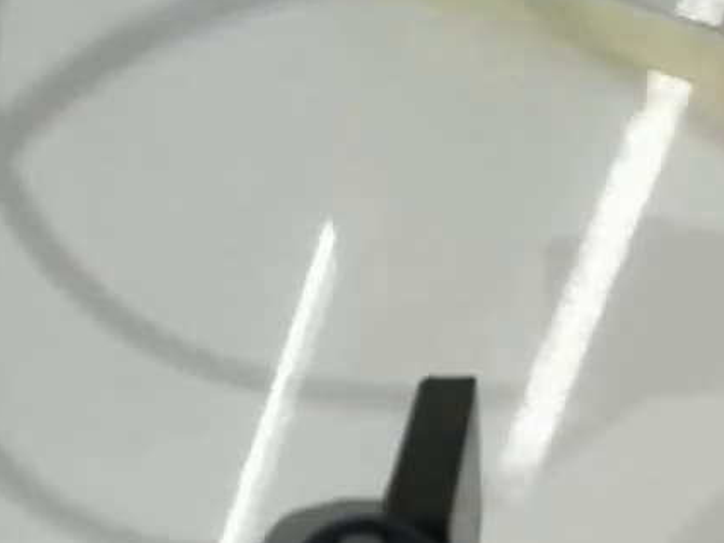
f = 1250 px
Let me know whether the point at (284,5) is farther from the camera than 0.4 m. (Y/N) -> N
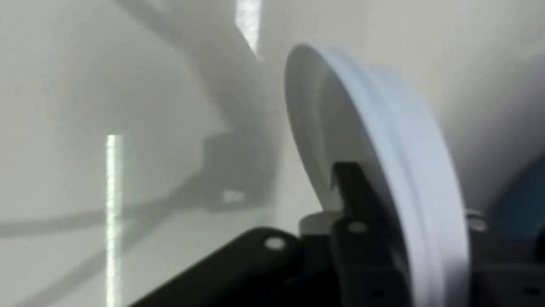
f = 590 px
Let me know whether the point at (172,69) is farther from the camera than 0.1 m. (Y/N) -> Y
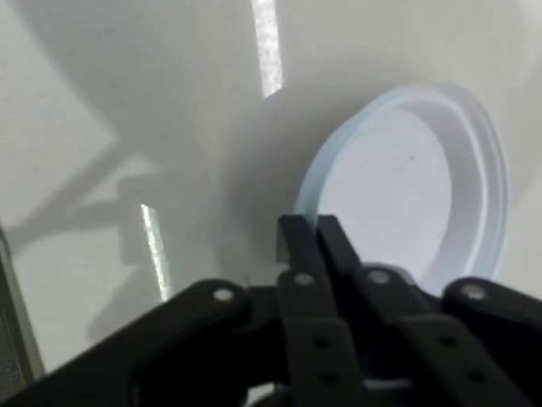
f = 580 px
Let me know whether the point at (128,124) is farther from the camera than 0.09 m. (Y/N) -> Y
